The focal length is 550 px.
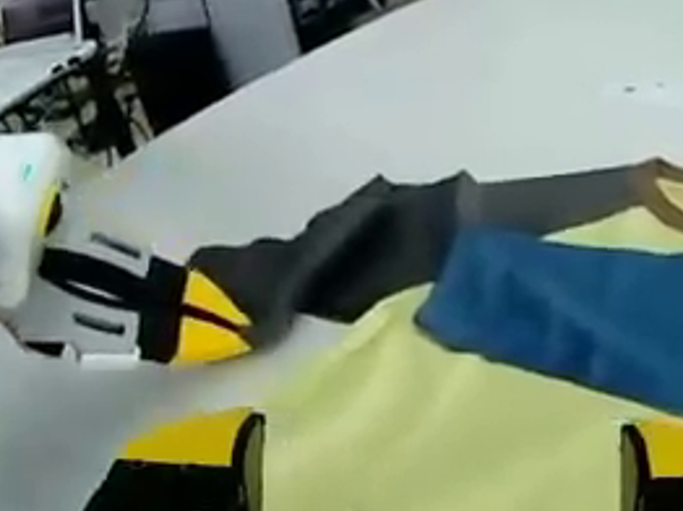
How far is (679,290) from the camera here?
24.9 centimetres

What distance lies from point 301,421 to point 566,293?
15.1 centimetres

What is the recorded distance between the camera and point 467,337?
268mm

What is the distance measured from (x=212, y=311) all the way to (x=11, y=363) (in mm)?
199

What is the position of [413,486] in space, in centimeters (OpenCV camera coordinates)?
(2.7, 9.8, 21.7)

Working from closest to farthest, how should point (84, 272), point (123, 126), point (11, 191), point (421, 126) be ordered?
point (11, 191), point (84, 272), point (421, 126), point (123, 126)

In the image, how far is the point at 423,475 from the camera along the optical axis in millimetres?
221

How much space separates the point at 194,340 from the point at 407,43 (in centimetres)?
56.4

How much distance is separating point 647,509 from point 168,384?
11.00 inches

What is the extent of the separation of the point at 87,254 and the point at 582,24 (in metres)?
0.646

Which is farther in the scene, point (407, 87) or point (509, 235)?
point (407, 87)

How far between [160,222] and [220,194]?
0.060m

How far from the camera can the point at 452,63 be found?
1.974 feet

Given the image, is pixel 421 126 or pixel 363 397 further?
pixel 421 126

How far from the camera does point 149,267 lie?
0.279 metres

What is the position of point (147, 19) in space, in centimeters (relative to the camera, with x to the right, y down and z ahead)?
(-112.9, -125.9, 274.8)

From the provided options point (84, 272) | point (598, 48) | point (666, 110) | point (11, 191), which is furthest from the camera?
point (598, 48)

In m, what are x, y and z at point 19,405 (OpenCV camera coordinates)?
(-0.219, 0.107, 0.318)

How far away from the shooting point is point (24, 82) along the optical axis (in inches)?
22.35

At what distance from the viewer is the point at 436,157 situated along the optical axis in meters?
0.432

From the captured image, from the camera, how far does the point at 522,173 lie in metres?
0.383

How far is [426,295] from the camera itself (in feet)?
0.995

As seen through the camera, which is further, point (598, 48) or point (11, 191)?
point (598, 48)
